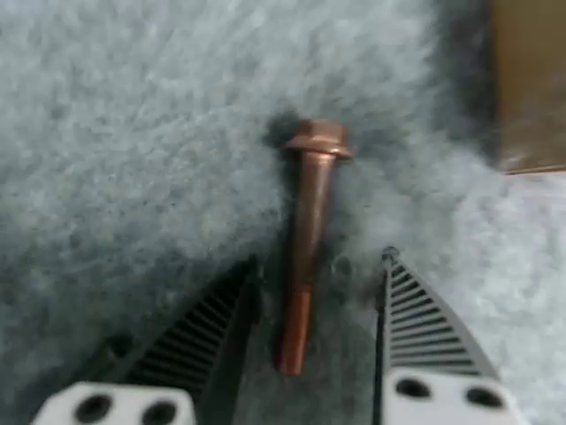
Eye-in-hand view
How far off is the spot at pixel (315,29) from the grey felt worktop @ (133,133)? In mm, please. Tell me briefly.
Answer: It's about 65mm.
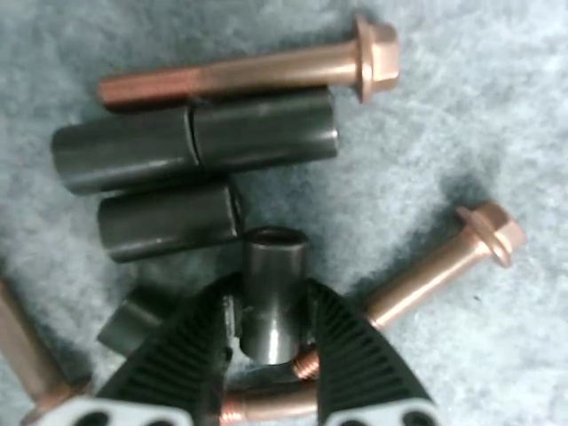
How far off is the spot at pixel (111,90) from the dark sleeve @ (273,267)? In mm, please. Tell me briefly.
Answer: It's about 58mm.
